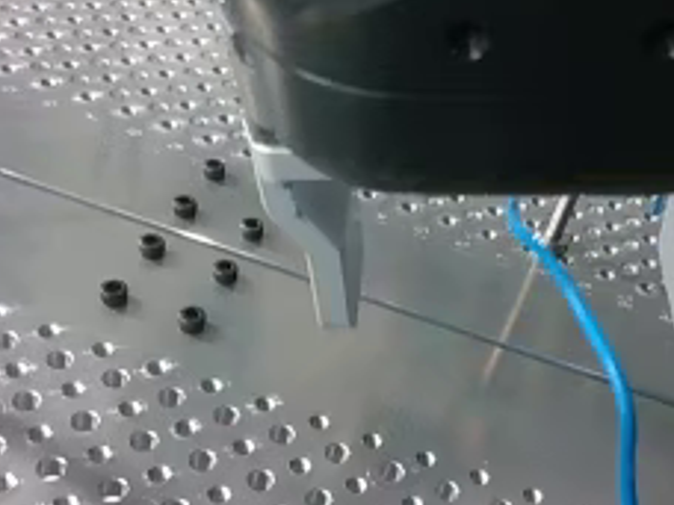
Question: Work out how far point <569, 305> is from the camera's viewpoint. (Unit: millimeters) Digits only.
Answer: 394

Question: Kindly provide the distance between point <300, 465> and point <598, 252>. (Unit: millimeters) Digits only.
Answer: 198

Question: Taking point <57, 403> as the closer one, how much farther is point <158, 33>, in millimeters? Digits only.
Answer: 193

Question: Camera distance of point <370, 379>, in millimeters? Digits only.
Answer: 342

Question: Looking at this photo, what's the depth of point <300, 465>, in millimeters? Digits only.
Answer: 309

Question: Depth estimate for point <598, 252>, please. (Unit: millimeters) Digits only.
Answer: 429

